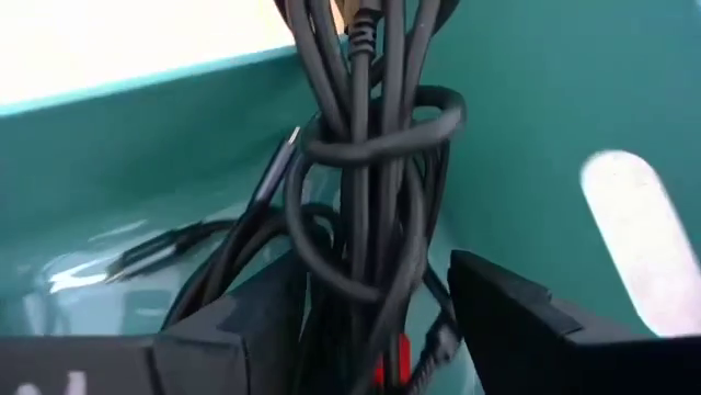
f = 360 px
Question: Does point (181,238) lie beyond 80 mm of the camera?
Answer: Yes

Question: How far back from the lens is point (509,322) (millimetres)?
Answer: Approximately 75 mm

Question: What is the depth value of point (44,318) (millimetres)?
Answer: Approximately 127 mm

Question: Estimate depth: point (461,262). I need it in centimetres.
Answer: Approximately 9.7 cm

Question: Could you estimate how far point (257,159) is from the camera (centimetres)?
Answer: Approximately 15.6 cm

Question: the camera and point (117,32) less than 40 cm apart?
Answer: Yes

